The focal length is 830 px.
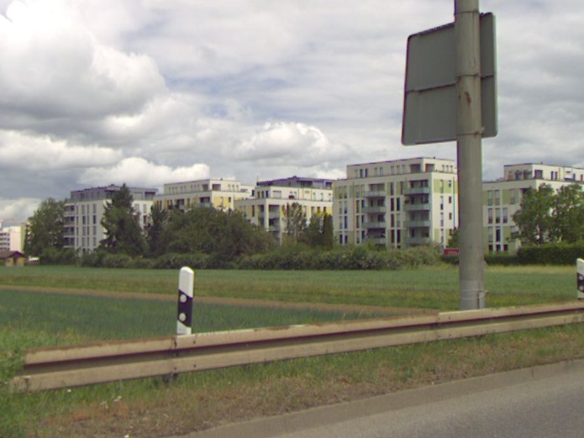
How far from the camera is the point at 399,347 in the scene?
353 inches

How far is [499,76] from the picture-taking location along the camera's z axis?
1094cm

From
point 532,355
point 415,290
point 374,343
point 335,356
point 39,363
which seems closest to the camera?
point 335,356

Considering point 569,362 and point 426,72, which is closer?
point 569,362

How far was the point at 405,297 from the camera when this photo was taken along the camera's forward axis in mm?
48891

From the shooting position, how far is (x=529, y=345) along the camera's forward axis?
32.6 feet

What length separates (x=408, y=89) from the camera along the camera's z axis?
12039 millimetres

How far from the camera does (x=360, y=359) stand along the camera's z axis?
26.8 feet

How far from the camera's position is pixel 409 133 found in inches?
471

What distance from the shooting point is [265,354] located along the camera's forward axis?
759cm

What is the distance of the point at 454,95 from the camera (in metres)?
11.5

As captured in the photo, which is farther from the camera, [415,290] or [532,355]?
[415,290]

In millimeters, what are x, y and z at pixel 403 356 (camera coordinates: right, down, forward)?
(1053, 1291, 8369)

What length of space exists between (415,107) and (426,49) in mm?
767

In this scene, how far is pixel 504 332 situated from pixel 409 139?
2.93 m

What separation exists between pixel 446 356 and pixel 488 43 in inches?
167

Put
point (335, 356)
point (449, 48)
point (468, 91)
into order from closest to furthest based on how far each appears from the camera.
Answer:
point (335, 356) < point (468, 91) < point (449, 48)

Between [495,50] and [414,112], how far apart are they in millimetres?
1414

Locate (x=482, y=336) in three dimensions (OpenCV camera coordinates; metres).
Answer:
(2.24, 1.35, 10.47)

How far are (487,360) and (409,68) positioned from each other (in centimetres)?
463

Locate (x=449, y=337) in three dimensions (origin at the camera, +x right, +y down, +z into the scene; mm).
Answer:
(1730, 1281, 9748)

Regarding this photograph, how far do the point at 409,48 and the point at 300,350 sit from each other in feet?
18.4

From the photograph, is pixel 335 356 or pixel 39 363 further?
pixel 39 363
